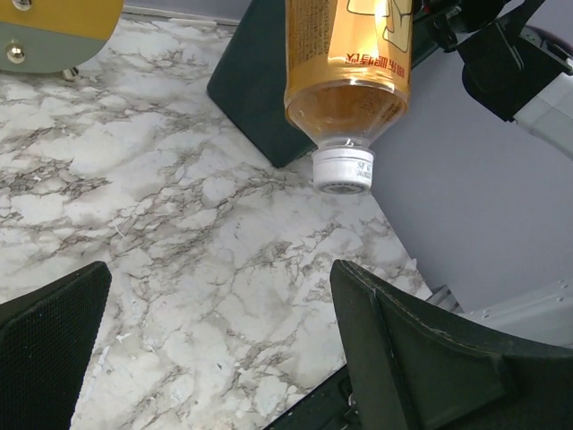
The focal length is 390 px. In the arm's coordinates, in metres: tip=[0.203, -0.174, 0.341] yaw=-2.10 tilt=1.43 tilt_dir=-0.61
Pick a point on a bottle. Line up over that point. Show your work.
Bottle: pixel (349, 35)
Spot straight below the gripper: (71, 382)
Gap right in the image ~ 0.044 m
Gap up in the image ~ 0.114 m
Image right, in the arm's axes = (cos(yaw), sin(yaw)) = (cos(-2.10), sin(-2.10)) = (-0.505, -0.863)
Image up, in the arm's axes = (-sin(yaw), cos(yaw)) = (0.863, -0.505)
Move = gap right * image right + gap up * image up = 0.044 * (-0.505, -0.863) + 0.114 * (0.863, -0.505) = (0.076, -0.096) m
Target = tip + move = (0.203, -0.174) + (0.076, -0.096) = (0.279, -0.270) m
Distance to move = sqrt(0.076**2 + (-0.096)**2) = 0.122 m
Lined up before moving (within 0.02 m)? 0.122 >= 0.02, so no
